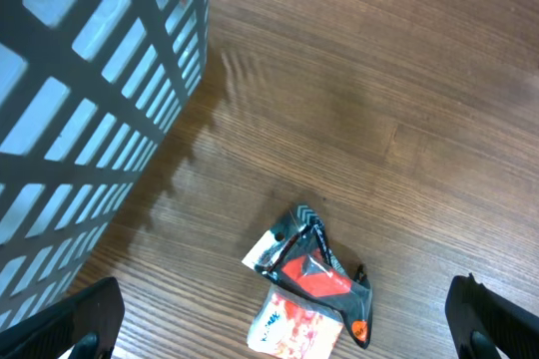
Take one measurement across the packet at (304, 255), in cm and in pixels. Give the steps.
Real size: about 11.2 cm
Opposite edges: (269, 230), (370, 302)
Size in the image = sqrt((370 - 269)^2 + (302 - 230)^2) = 124 px
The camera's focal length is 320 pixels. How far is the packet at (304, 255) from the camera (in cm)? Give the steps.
Depth = focal length * real size / size in the image = 320 * 11.2 / 124 = 28.9 cm
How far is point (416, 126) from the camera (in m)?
0.34
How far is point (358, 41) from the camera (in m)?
0.34
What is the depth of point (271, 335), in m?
0.28
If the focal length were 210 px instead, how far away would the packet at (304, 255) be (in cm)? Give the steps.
Depth = focal length * real size / size in the image = 210 * 11.2 / 124 = 19.0 cm
